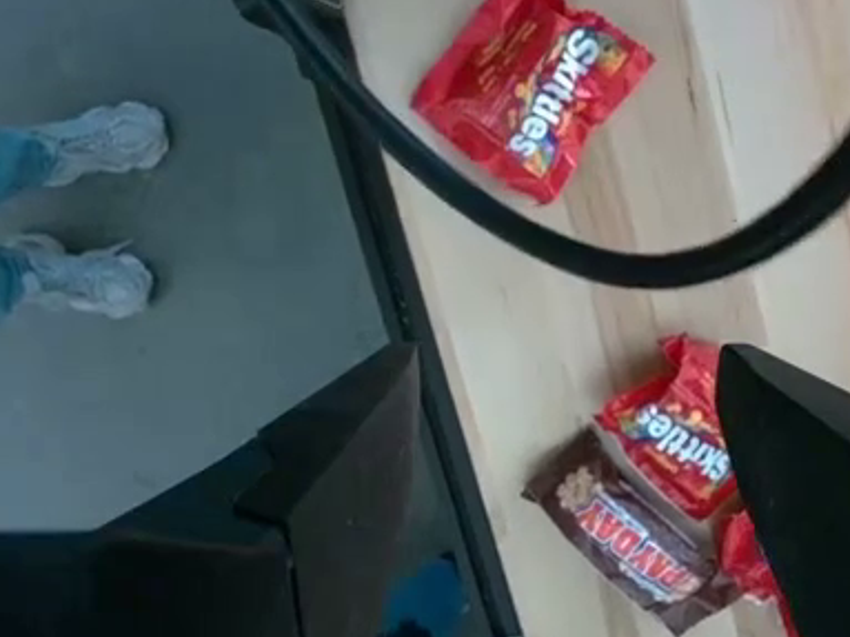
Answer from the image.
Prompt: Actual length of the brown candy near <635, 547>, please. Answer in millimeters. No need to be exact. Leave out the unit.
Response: 95

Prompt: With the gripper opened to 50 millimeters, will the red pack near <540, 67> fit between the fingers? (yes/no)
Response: no

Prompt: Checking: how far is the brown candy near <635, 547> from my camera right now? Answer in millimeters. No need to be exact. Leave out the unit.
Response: 304

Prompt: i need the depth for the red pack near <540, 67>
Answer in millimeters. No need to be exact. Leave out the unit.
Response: 286

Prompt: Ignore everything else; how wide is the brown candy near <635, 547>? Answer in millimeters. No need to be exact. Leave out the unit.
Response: 35

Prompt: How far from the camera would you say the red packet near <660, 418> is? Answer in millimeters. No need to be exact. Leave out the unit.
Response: 296

